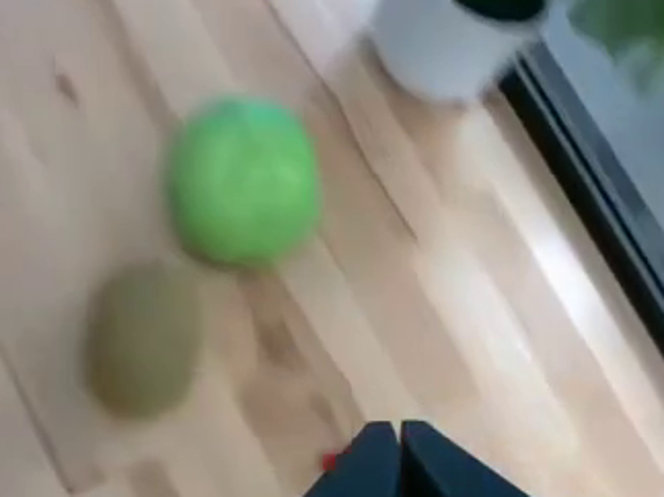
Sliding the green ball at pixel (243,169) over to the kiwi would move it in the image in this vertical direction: down.
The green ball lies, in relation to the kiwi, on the right side of it in the image.
